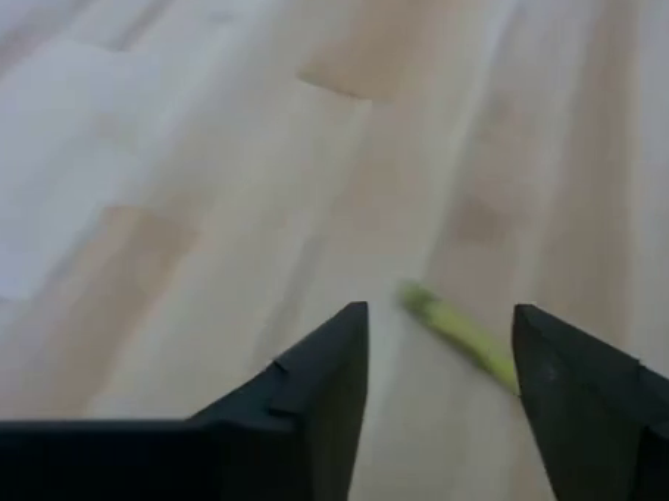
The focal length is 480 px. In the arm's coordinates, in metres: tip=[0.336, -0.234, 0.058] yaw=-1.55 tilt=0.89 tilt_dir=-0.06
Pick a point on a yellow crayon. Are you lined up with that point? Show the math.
Yellow crayon: at (458, 340)
Going straight down, the gripper lands at: (412, 388)
Error right in the image ≈ 0.016 m
Error up in the image ≈ 0.018 m
Image right, in the arm's axes = (cos(yaw), sin(yaw)) = (cos(-1.55), sin(-1.55)) = (0.021, -1.000)
Image up, in the arm's axes = (-sin(yaw), cos(yaw)) = (1.000, 0.021)
Move = error right × image right + error up × image up = 0.016 × (0.021, -1.000) + 0.018 × (1.000, 0.021) = (0.018, -0.016) m
Goal = tip + move = (0.336, -0.234) + (0.018, -0.016) = (0.354, -0.250) m
Distance to move = √(0.018² + (-0.016)²) = 0.024 m
Lined up (within 0.02 m)? 0.024 ≥ 0.02, so no
